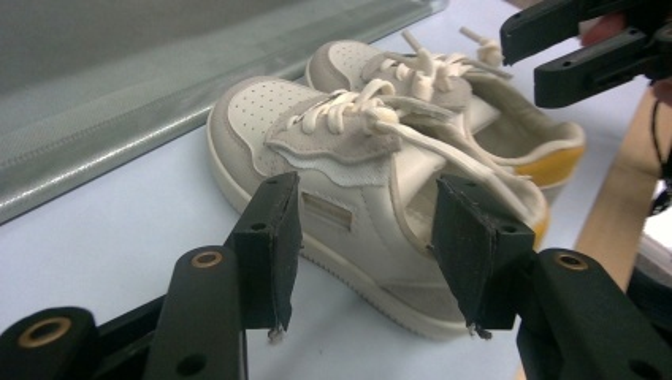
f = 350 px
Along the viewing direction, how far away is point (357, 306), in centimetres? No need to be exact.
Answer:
15 cm
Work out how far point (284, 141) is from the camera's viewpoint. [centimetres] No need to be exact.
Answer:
12 cm
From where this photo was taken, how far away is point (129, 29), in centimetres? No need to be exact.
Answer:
23 cm
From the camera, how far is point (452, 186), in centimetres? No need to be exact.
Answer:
9 cm
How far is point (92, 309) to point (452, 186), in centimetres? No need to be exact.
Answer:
14 cm
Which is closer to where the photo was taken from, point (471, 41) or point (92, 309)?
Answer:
Point (92, 309)
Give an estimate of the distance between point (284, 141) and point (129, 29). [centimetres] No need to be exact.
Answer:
19 cm
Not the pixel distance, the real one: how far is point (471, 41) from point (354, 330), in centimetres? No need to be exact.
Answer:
30 cm
